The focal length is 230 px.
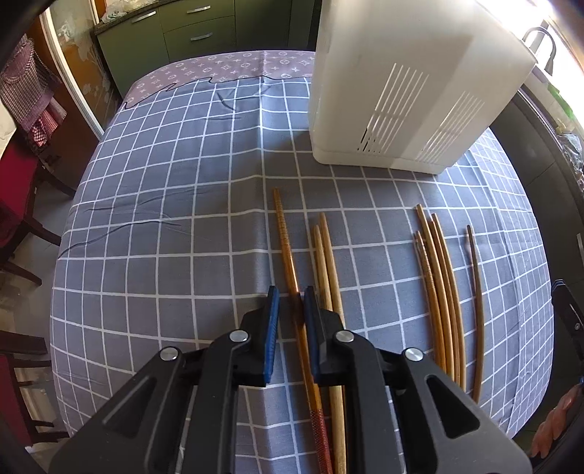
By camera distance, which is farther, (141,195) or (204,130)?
(204,130)

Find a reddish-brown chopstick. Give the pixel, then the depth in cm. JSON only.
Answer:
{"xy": [287, 244], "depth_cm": 14.1}

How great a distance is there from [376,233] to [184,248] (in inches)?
5.13

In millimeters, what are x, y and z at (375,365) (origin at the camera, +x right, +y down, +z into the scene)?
(28, 41, 61)

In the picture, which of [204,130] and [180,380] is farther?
[204,130]

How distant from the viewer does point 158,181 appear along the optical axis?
6.07 inches

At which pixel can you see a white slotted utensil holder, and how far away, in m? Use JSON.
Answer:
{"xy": [409, 84], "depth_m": 0.089}

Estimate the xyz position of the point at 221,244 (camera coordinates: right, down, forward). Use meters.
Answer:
(-0.044, 0.003, 0.139)

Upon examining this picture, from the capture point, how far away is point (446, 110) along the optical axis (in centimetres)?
10.1

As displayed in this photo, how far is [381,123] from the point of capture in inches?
4.81

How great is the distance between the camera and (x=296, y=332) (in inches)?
4.82

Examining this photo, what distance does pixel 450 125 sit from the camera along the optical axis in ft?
0.372

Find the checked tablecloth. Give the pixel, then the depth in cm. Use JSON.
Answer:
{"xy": [164, 204], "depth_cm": 14.7}

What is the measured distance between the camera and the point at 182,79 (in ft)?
0.706

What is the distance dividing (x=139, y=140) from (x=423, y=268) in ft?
0.908

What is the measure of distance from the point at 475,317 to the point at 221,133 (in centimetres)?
27.0

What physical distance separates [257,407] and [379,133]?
189 millimetres

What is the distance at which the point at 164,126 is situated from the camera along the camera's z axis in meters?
0.178

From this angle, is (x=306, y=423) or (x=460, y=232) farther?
(x=460, y=232)

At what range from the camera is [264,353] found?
0.074 metres
